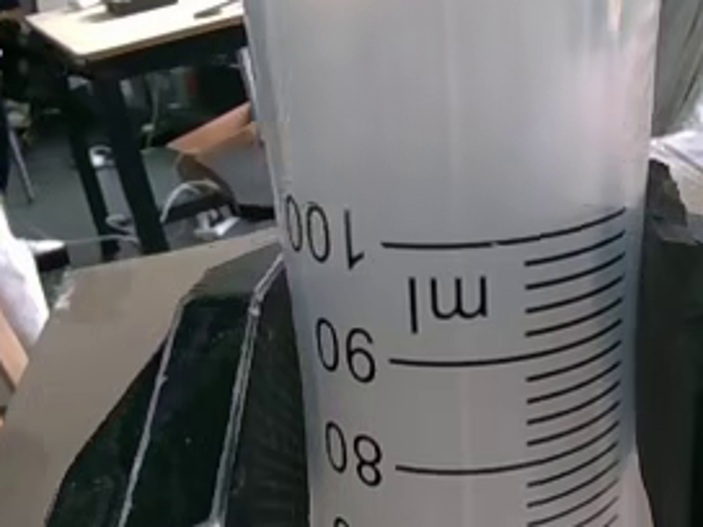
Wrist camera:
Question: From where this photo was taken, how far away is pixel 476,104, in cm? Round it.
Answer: 7

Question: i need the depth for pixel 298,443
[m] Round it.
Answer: 0.09

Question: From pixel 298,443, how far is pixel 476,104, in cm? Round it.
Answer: 3

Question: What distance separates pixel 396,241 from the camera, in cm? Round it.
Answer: 8

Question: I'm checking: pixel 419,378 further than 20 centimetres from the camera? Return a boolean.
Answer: false

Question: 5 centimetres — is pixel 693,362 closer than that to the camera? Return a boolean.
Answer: false

